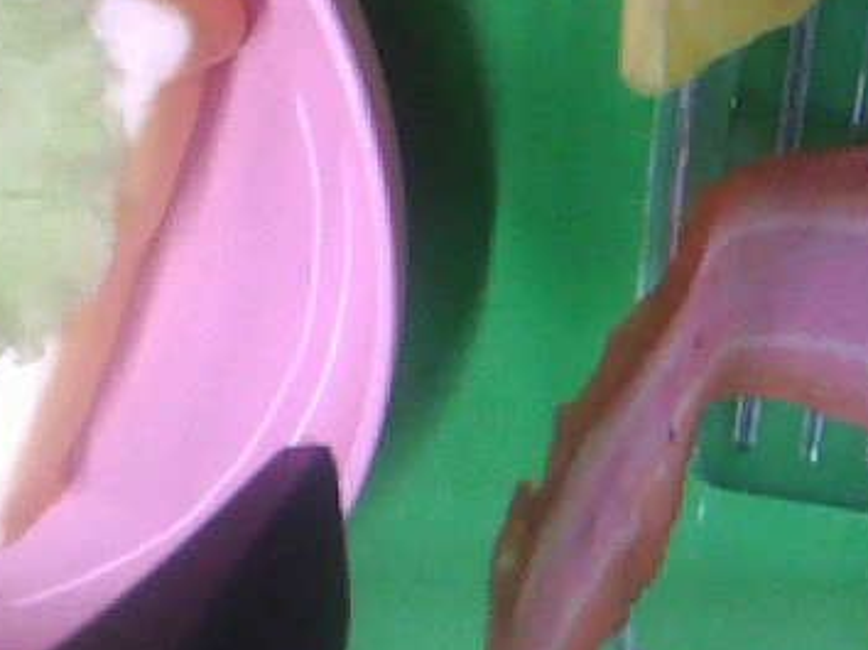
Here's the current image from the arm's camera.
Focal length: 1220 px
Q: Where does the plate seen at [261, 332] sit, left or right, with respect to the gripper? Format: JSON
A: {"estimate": "left"}
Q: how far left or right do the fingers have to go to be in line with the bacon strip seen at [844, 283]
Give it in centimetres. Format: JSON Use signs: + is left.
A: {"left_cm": -3.5}
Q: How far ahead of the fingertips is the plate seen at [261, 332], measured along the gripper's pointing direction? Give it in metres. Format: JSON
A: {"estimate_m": 0.098}
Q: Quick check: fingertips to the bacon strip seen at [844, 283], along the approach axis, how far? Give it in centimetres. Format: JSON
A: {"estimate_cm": 7.4}
